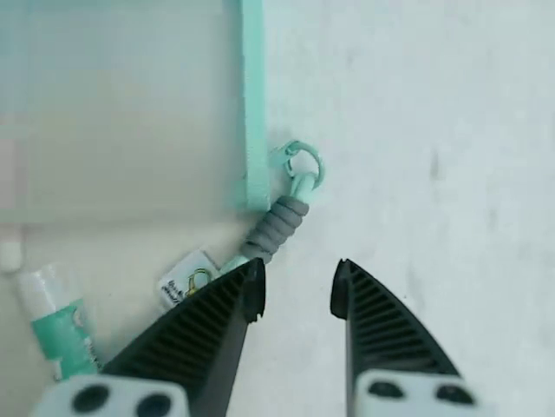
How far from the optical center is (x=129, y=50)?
198mm

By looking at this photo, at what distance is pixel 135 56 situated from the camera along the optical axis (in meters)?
0.198

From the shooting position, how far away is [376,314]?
0.334 ft

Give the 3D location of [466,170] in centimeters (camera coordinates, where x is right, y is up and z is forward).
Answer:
(9.0, 1.9, 19.6)

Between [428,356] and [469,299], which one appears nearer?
[428,356]

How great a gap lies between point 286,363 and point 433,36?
7.12 inches

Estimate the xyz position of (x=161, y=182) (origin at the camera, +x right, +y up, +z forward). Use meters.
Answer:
(-0.063, 0.013, 0.199)

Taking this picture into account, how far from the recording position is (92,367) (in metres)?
0.192

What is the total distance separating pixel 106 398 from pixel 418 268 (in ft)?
0.531

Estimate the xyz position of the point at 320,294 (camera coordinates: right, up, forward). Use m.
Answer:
(0.018, -0.044, 0.201)

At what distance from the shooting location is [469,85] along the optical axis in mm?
195

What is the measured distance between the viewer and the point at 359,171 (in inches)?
7.77

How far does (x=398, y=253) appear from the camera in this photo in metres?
0.199

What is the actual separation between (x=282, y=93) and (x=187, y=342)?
138 mm

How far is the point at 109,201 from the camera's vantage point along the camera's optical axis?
0.200 metres

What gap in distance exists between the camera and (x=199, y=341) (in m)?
0.094

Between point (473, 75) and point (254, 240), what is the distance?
135 millimetres

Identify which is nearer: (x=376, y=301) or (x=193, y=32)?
(x=376, y=301)

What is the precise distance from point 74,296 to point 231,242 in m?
0.085

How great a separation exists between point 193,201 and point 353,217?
82mm

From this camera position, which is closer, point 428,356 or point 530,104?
point 428,356
